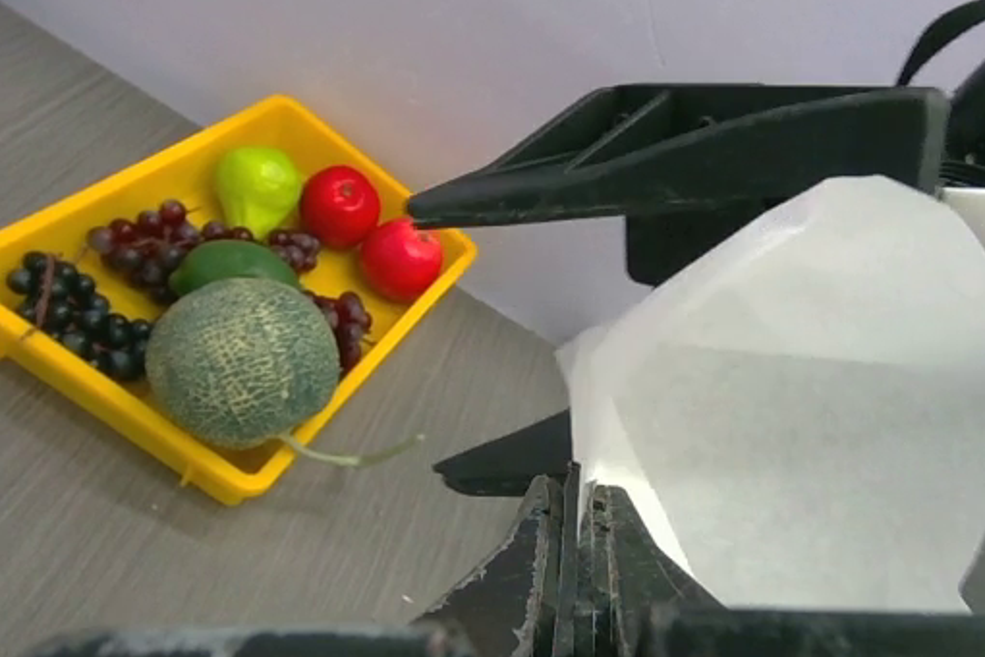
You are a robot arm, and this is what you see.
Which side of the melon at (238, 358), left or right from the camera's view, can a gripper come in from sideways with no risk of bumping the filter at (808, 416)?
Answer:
left
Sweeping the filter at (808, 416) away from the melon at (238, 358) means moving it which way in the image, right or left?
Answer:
right
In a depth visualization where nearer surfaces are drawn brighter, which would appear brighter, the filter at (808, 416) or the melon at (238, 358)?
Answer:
the filter
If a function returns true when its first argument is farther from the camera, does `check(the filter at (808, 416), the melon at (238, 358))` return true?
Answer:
no
